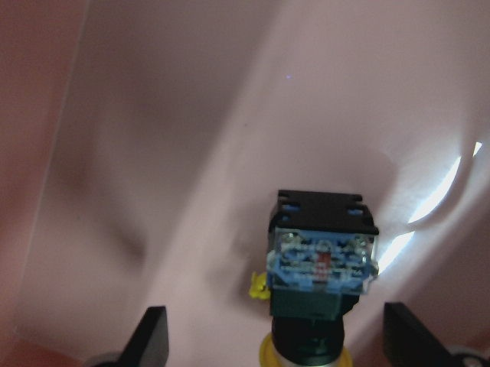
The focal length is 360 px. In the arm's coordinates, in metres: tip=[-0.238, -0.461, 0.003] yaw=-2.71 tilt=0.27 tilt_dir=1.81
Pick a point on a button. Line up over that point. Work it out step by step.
Button: at (321, 268)
Where the gripper would land: (273, 312)
Error right in the picture ≈ 0.016 m
Error up in the picture ≈ 0.043 m
Picture right, in the arm's axes = (cos(yaw), sin(yaw)) = (cos(-2.71), sin(-2.71)) = (-0.908, -0.418)
Picture up, in the arm's axes = (-sin(yaw), cos(yaw)) = (0.418, -0.908)
Move = error right × picture right + error up × picture up = 0.016 × (-0.908, -0.418) + 0.043 × (0.418, -0.908) = (0.003, -0.046) m
Target = tip + move = (-0.238, -0.461) + (0.003, -0.046) = (-0.235, -0.507) m
Distance to move = √(0.003² + (-0.046)²) = 0.046 m
Lined up already (within 0.02 m)? 0.046 ≥ 0.02, so no
